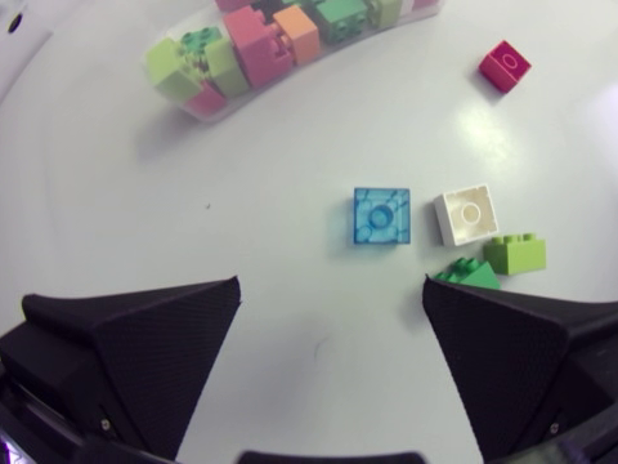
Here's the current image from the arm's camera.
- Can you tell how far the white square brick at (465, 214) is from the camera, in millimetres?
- 160 mm
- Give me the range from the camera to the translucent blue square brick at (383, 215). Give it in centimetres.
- 16.0 cm
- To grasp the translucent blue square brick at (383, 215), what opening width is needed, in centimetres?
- 3.1 cm
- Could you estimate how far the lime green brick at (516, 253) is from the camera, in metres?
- 0.145 m
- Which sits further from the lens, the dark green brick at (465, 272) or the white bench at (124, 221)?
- the white bench
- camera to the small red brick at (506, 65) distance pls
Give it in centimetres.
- 17.2 cm
